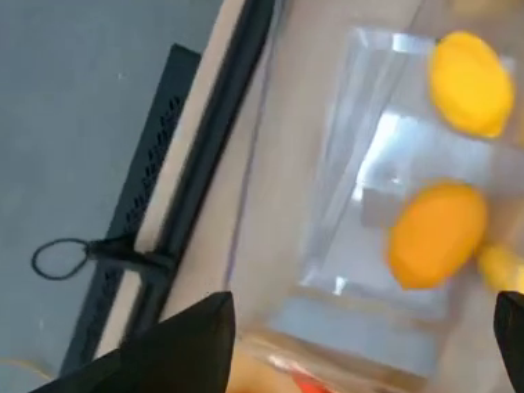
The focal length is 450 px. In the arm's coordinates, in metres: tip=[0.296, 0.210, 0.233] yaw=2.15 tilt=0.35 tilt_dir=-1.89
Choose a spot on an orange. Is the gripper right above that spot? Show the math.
Orange: pixel (437, 233)
Going straight down, the gripper lands at: (404, 247)
Gap right in the picture: about 0.020 m
Gap up in the picture: about 0.009 m
Picture right, in the arm's axes = (cos(yaw), sin(yaw)) = (cos(2.15), sin(2.15)) = (-0.547, 0.837)
Picture up, in the arm's axes = (-sin(yaw), cos(yaw)) = (-0.837, -0.547)
Move = gap right * picture right + gap up * picture up = 0.020 * (-0.547, 0.837) + 0.009 * (-0.837, -0.547) = (-0.018, 0.012) m
Target = tip + move = (0.296, 0.210) + (-0.018, 0.012) = (0.278, 0.222) m
Distance to move = sqrt((-0.018)^2 + 0.012^2) = 0.022 m
Lined up (within 0.02 m)? 0.022 >= 0.02, so no
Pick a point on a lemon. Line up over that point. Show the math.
Lemon: pixel (472, 83)
Going straight down, the gripper lands at: (404, 247)
Gap right in the picture: about 0.040 m
Gap up in the picture: about 0.102 m
Picture right, in the arm's axes = (cos(yaw), sin(yaw)) = (cos(2.15), sin(2.15)) = (-0.547, 0.837)
Picture up, in the arm's axes = (-sin(yaw), cos(yaw)) = (-0.837, -0.547)
Move = gap right * picture right + gap up * picture up = 0.040 * (-0.547, 0.837) + 0.102 * (-0.837, -0.547) = (-0.107, -0.022) m
Target = tip + move = (0.296, 0.210) + (-0.107, -0.022) = (0.189, 0.188) m
Distance to move = sqrt((-0.107)^2 + (-0.022)^2) = 0.109 m
Lined up before the move (within 0.02 m)? 0.109 >= 0.02, so no
